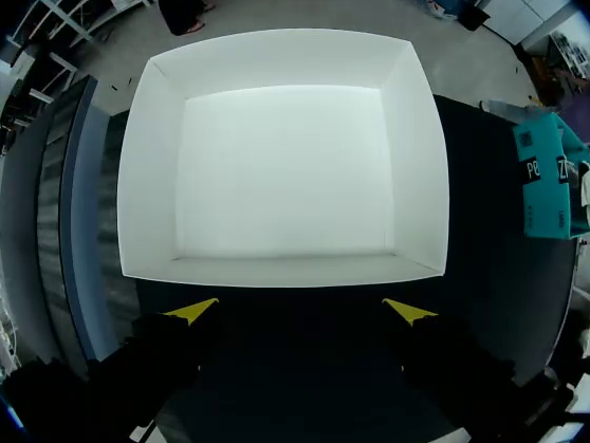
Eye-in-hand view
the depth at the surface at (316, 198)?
Its depth is about 345 mm.

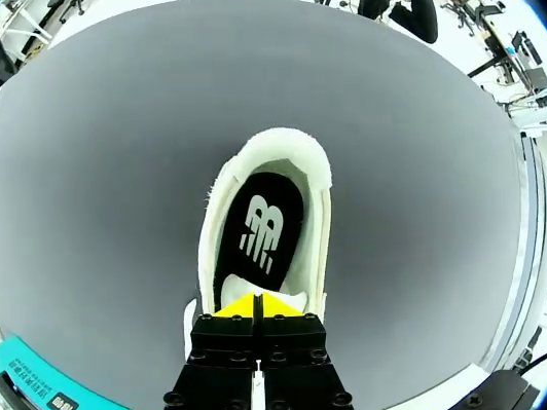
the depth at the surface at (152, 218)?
Its depth is about 199 mm.

